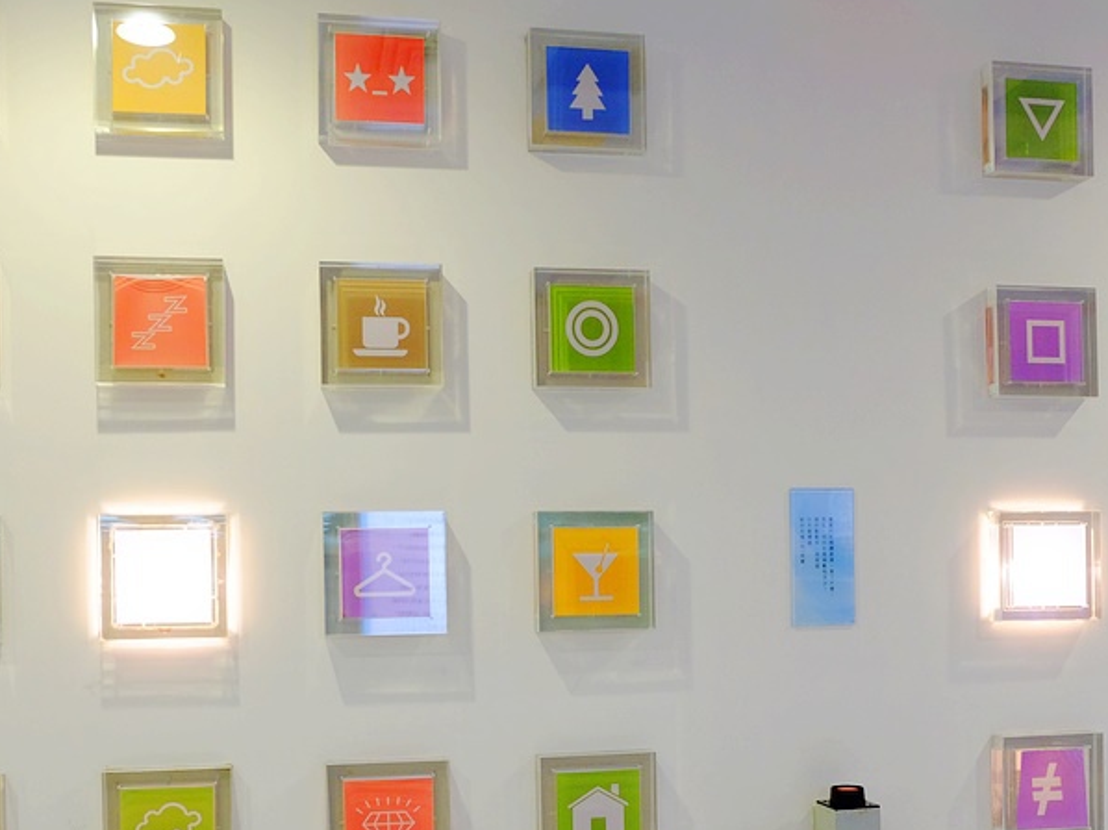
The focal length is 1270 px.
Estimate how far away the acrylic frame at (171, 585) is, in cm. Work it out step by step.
Endpoints: (100, 577), (227, 577)
True size ≈ 21.5 cm
Size in pixels = 227 − 100 = 127 px
Depth = focal length × true size ÷ size in pixels = 1270 × 21.5 ÷ 127 = 215.0 cm
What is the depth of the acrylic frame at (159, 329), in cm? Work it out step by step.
Endpoints: (96, 321), (225, 321)
True size ≈ 25.1 cm
Size in pixels = 225 − 96 = 129 px
Depth = focal length × true size ÷ size in pixels = 1270 × 25.1 ÷ 129 = 247.1 cm
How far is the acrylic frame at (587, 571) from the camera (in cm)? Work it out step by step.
Endpoints: (594, 512), (594, 629)
True size ≈ 24.0 cm
Size in pixels = 629 − 512 = 117 px
Depth = focal length × true size ÷ size in pixels = 1270 × 24.0 ÷ 117 = 260.5 cm
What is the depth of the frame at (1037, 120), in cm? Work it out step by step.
Endpoints: (1037, 65), (1037, 179)
True size ≈ 25.4 cm
Size in pixels = 179 − 65 = 114 px
Depth = focal length × true size ÷ size in pixels = 1270 × 25.4 ÷ 114 = 283.0 cm
